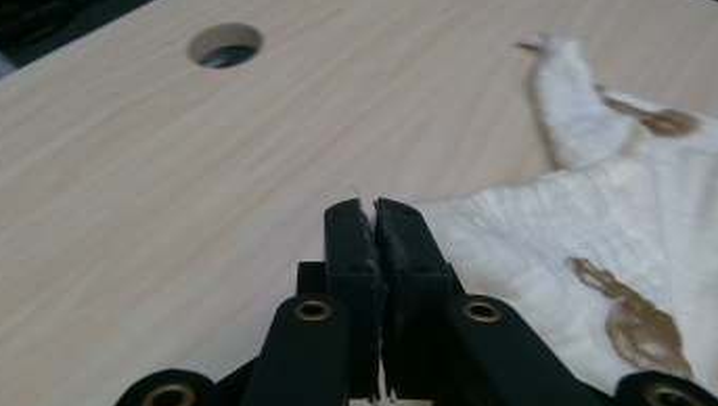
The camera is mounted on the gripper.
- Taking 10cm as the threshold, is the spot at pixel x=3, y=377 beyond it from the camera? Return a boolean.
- True
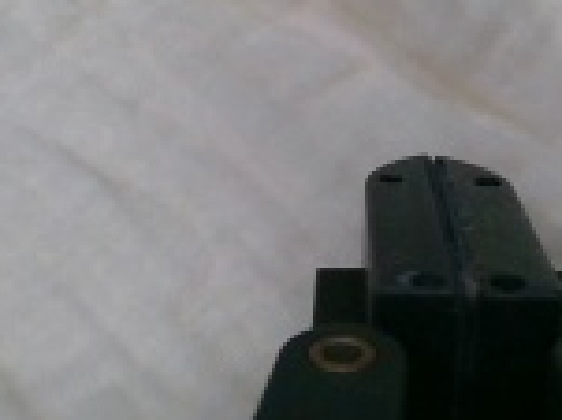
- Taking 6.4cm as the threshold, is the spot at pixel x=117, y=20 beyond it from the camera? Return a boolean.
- True
